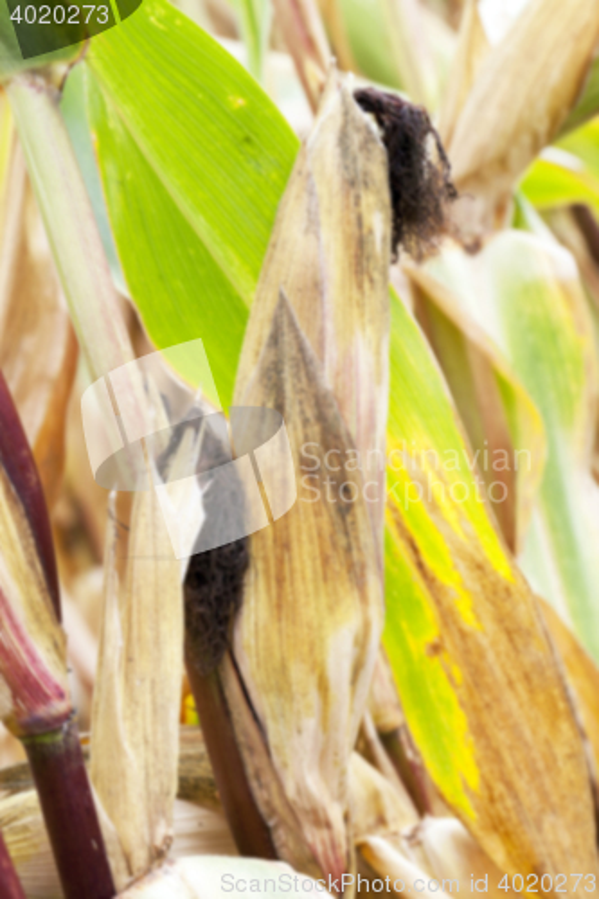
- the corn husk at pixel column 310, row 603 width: 44 mm
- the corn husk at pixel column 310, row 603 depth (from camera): 323 mm
